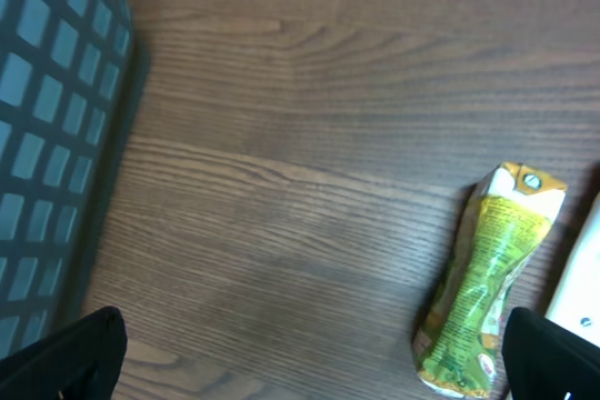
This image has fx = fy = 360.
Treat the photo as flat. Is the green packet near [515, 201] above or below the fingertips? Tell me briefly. The green packet near [515, 201] appears above the fingertips in the photo.
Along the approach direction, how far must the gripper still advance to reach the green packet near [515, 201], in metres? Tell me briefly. The axial distance from the jaws to the green packet near [515, 201] is 0.107m.
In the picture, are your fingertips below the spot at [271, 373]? No.
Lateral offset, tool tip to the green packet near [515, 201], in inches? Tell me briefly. Taken left-right from the claw, the green packet near [515, 201] is located 4.5in to the right.
